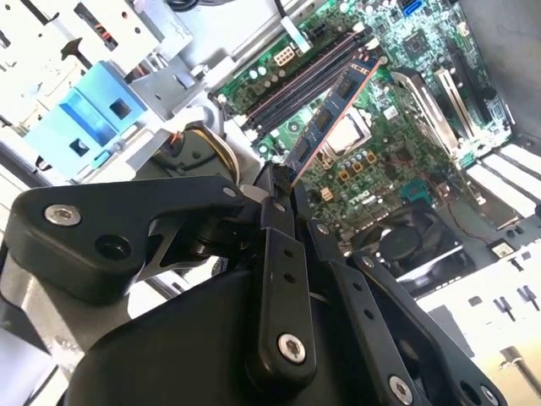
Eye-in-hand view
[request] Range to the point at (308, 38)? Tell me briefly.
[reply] About 32.6 cm from the camera.
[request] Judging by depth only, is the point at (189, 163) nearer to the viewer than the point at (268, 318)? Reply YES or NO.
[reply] NO
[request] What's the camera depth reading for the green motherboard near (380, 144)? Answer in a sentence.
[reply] Its depth is about 38.6 cm.
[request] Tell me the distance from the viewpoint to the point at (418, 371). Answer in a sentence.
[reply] It's roughly 8.5 cm from the lens.
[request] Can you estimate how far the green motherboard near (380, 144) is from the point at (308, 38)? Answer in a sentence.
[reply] I'd say 14.3 cm.
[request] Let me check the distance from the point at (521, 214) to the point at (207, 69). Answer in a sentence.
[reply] The distance is about 32.4 cm.
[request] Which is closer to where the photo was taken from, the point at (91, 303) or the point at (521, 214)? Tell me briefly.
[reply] The point at (91, 303), by the look of it.
